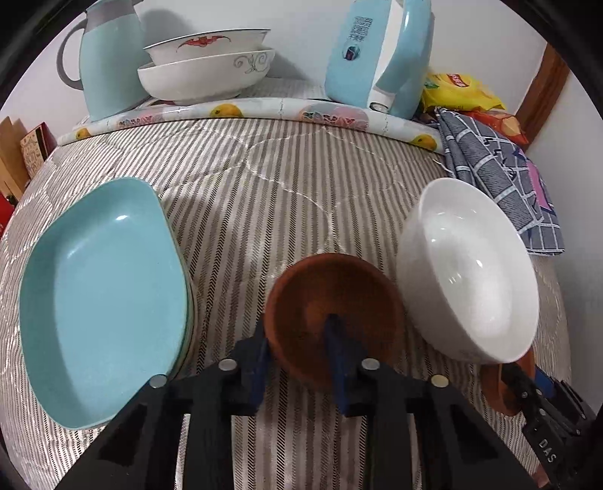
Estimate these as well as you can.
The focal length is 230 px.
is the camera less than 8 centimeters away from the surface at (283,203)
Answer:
no
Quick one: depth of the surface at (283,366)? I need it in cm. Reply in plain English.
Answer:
Measured from the camera, the surface at (283,366) is 9.5 centimeters away.
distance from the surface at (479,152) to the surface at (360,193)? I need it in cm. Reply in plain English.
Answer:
A straight line from the surface at (479,152) to the surface at (360,193) would be 16.0 centimeters long.
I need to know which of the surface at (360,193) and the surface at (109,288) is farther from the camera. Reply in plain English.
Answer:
Comparing how far the surface at (360,193) and the surface at (109,288) are from the camera, the farther is the surface at (360,193).
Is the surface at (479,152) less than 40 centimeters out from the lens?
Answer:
yes
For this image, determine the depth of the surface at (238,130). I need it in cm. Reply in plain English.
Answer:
The distance between the lens and the surface at (238,130) is 21.7 centimeters.
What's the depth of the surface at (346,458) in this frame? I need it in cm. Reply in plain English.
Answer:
The surface at (346,458) lies at roughly 9.5 centimeters from the camera.
